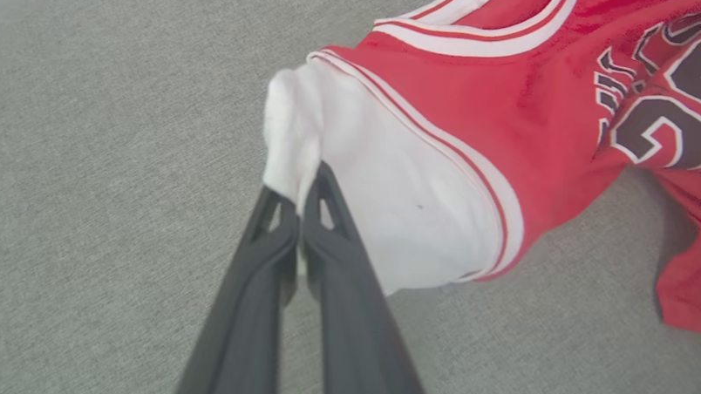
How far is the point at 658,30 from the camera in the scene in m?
0.249

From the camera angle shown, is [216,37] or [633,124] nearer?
[633,124]

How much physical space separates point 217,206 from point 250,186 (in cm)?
2.1

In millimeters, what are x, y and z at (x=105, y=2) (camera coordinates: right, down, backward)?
(-183, -144, -290)

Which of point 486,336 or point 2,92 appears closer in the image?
point 486,336

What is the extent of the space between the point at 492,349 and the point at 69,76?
12.13 inches

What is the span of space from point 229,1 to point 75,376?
0.802ft

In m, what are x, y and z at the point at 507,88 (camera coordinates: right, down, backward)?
(0.088, -0.061, -0.240)

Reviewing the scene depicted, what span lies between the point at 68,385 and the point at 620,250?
0.977 feet

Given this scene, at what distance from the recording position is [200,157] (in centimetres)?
24.8

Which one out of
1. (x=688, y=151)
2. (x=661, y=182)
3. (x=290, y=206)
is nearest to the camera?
(x=290, y=206)

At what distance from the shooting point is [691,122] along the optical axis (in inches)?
8.29

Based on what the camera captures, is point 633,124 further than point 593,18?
No

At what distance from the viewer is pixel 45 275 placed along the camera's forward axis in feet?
0.763

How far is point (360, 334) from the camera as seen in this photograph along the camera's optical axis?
6.6 centimetres

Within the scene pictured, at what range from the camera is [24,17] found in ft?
0.970

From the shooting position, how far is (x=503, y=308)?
0.758 ft

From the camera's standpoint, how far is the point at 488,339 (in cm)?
22.8

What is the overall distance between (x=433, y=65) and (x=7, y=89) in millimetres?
288

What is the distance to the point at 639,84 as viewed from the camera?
23.7cm

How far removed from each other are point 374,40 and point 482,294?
0.157m

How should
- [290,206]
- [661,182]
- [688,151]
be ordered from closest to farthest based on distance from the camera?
[290,206], [688,151], [661,182]

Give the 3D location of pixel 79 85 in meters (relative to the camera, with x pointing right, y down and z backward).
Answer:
(-0.181, -0.073, -0.266)
